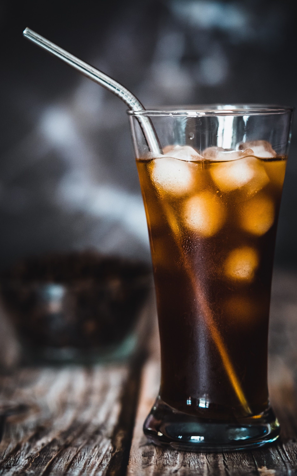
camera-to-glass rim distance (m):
0.36
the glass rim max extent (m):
0.08
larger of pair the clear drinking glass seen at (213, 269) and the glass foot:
clear drinking glass
